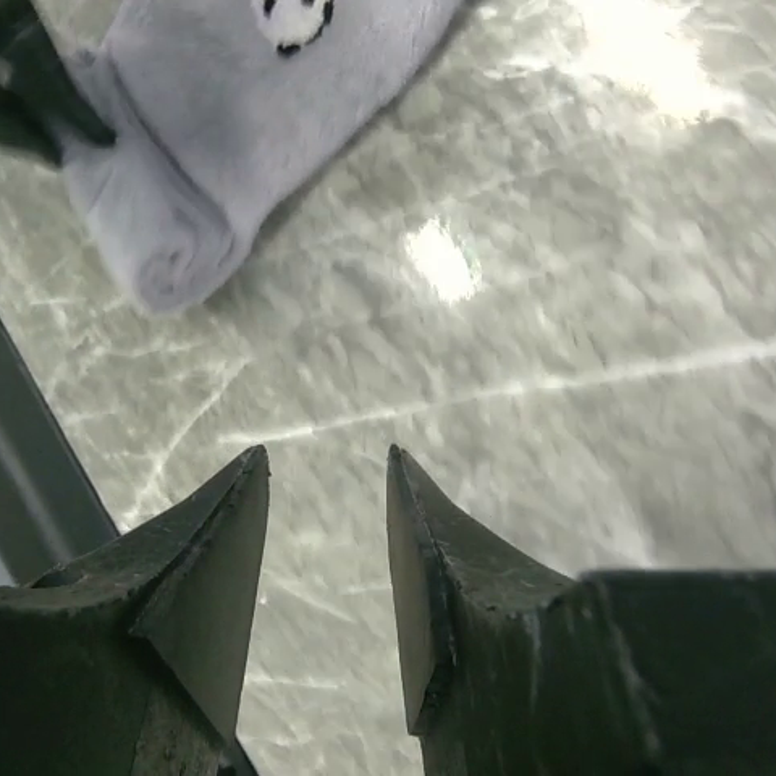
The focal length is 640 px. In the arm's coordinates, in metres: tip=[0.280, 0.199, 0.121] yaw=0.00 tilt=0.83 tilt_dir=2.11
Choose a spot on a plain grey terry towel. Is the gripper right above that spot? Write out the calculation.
Plain grey terry towel: at (225, 125)
Spot straight below the gripper: (478, 385)
Offset right in the image: about -0.118 m
Offset up in the image: about 0.106 m
Image right, in the arm's axes = (cos(yaw), sin(yaw)) = (cos(0.00), sin(0.00)) = (1.000, 0.000)
Image up, in the arm's axes = (-sin(yaw), cos(yaw)) = (0.000, 1.000)
Move = offset right * image right + offset up * image up = -0.118 * (1.000, 0.000) + 0.106 * (0.000, 1.000) = (-0.118, 0.106) m
New position = tip + move = (0.280, 0.199) + (-0.118, 0.106) = (0.162, 0.305) m
Length of the move = sqrt((-0.118)^2 + 0.106^2) = 0.159 m
Lined up (within 0.02 m)? 0.159 >= 0.02, so no
